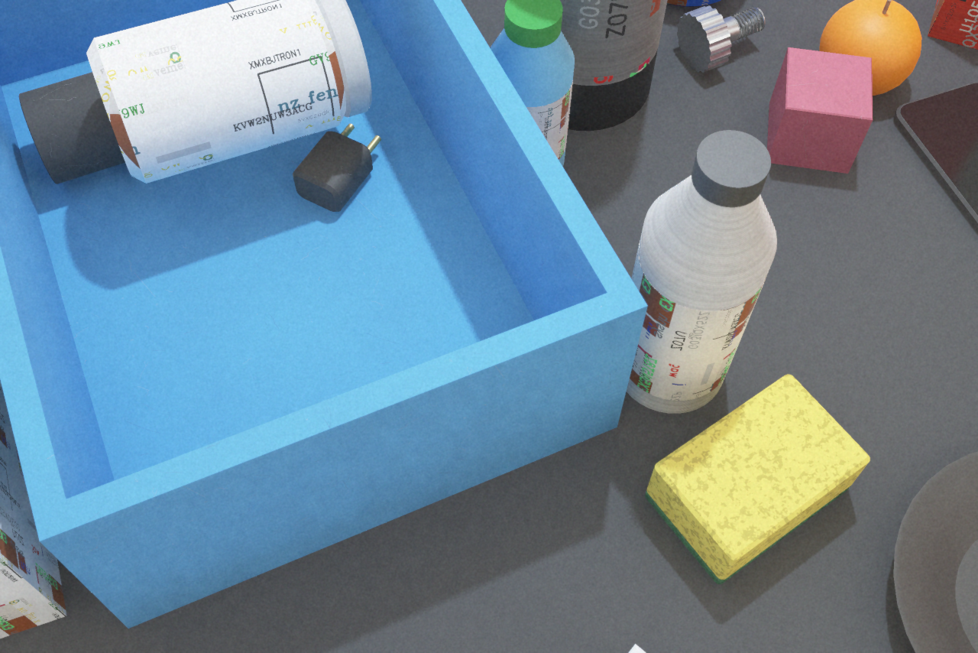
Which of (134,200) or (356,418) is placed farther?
(134,200)

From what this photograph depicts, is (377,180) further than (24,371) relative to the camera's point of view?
Yes

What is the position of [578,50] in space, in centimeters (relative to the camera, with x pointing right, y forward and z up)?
(5.1, 61.2, 15.7)

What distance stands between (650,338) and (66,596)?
0.306 m

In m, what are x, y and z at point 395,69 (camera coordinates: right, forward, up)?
(-0.060, 0.691, 0.165)

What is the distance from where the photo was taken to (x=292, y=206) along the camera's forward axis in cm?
63.4

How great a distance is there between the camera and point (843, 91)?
62.2 cm

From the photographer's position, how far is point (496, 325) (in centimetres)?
59.4

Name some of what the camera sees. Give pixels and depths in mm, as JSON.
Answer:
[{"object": "bottle", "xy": [701, 273], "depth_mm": 464}, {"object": "jar", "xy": [229, 81], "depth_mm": 549}]

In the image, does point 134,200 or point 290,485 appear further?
point 134,200

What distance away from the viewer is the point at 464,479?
53.6 cm

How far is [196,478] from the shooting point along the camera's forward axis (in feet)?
1.379

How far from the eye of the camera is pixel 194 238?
62.2 cm

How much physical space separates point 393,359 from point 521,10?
0.195 meters

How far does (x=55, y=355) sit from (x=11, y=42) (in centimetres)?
25.4

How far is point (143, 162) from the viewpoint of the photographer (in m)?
0.554

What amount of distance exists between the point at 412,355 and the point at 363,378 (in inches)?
1.14

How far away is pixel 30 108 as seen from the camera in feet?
1.969
